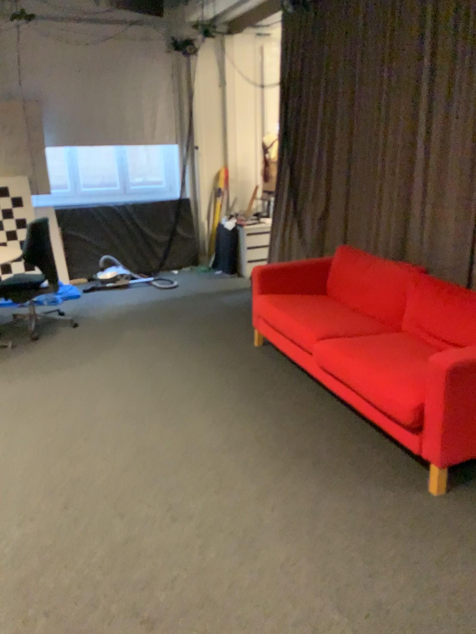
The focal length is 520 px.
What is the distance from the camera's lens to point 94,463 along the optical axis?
2592mm

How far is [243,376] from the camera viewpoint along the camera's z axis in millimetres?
3537

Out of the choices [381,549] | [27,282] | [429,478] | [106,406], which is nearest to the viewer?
[381,549]

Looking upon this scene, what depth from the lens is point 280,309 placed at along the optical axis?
361 centimetres

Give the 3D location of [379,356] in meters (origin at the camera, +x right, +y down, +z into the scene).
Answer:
(0.74, 0.24, 2.70)

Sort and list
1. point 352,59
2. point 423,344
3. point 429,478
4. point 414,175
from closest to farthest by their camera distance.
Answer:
point 429,478, point 423,344, point 414,175, point 352,59

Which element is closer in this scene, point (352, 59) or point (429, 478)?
point (429, 478)

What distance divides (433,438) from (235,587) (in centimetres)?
101

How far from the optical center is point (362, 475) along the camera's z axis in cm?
243

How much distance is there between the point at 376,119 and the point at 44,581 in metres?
3.67

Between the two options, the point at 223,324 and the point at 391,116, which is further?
the point at 223,324

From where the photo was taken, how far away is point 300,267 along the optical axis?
4.01 metres

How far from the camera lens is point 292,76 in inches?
191

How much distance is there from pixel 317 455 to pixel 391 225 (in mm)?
2105

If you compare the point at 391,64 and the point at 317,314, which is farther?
the point at 391,64

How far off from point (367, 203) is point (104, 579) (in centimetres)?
337

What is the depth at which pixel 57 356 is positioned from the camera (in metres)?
3.94

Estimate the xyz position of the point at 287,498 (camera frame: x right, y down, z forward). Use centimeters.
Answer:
(22, 83, 230)

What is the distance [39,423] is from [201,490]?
3.84 ft

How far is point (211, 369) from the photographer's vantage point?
366cm

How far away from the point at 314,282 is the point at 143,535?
2.43 m

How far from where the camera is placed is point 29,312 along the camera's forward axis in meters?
4.62

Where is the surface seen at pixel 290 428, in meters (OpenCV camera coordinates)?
(0.29, 0.65, 2.86)
